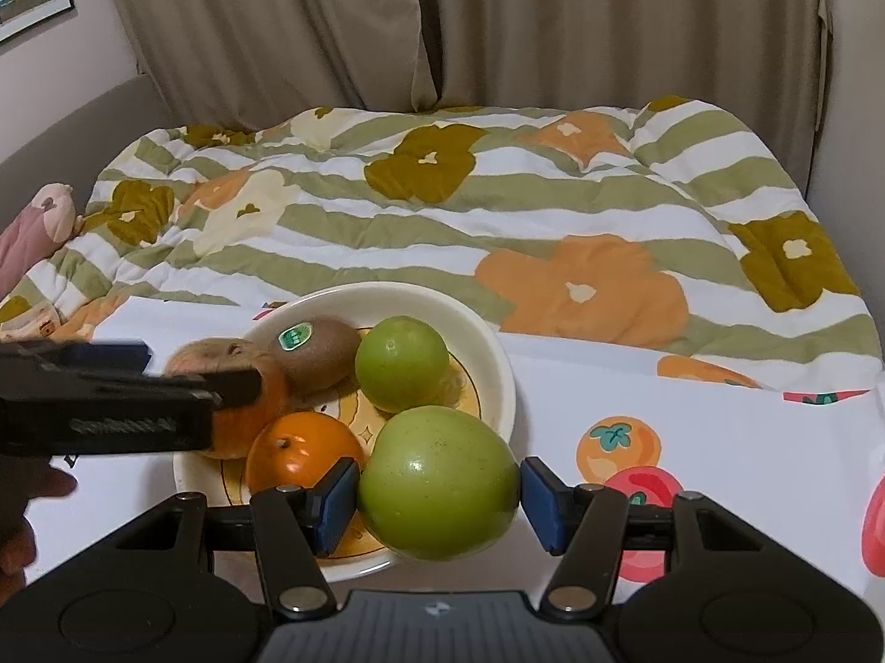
### which way does the cream bowl at <500, 374> need to move to get to the red apple at <227, 355>? left or right?
left

### what's the camera-frame offset from the cream bowl at <500, 374> to the small green fruit at <402, 365> (left/right, up/down, forward/back)? In centimetres, please. Use signs: + is right and up and forward.
[-5.1, 0.5, 0.2]

### If the robot picked up the white fruit-print cloth at <736, 447>, which horizontal direction would it need to carry it to reach the cream bowl at <500, 374>?
left

### The red apple at <227, 355> is where the large green apple at <439, 481> needs to go. Does it have to move closer to the camera or farther from the camera?
farther

### Compared with the cream bowl at <500, 374>, is the kiwi at <319, 349> on the right or the left in the picture?
left

### Which way, left or right, should the large green apple at <439, 481> be dragged across the image to reach the white fruit-print cloth at <736, 447>?
right

### To be placed on the red apple at <227, 355>, does the large green apple at <439, 481> have to go down or up in the frame?
up

